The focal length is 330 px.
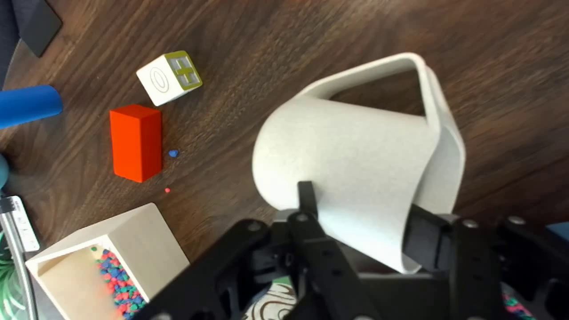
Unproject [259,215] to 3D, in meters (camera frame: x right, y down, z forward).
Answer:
(-0.026, 0.051, 0.311)

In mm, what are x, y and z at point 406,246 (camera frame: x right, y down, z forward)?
(51, 36, 139)

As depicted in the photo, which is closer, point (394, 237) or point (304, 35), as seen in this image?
point (394, 237)

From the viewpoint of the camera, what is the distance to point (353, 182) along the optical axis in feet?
0.49

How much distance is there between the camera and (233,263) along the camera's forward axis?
10.1 cm

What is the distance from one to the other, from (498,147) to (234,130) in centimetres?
20.2

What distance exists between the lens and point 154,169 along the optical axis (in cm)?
30.9

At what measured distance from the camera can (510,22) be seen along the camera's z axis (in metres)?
0.20

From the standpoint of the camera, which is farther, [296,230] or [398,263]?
[398,263]

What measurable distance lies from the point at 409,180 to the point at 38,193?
438 mm

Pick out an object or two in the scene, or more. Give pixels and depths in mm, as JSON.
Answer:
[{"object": "side handle", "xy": [373, 73], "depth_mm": 224}, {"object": "upright blue cylinder", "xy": [29, 106], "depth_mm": 300}, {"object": "pale wooden box", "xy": [147, 249], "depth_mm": 317}, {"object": "red rectangular block", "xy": [133, 144], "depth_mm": 283}, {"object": "large cream-white plastic jug", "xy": [350, 146], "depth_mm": 155}]

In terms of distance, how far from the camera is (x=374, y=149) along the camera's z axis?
0.15 meters

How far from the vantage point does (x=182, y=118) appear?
29.5 cm

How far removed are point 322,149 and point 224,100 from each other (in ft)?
0.46

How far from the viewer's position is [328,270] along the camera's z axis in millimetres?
90

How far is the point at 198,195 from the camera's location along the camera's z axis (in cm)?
32.3

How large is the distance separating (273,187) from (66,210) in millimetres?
333

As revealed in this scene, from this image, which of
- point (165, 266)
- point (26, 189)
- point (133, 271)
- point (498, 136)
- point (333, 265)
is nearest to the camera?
point (333, 265)
